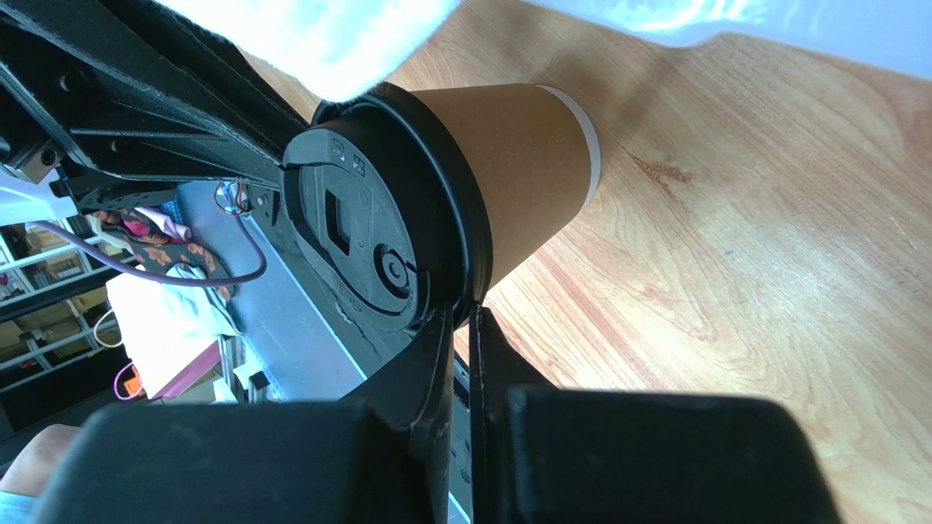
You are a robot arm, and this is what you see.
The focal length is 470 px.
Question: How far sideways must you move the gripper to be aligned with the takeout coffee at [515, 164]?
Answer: Should be 18 mm to the right.

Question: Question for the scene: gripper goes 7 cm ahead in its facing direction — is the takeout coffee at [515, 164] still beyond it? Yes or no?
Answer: No.

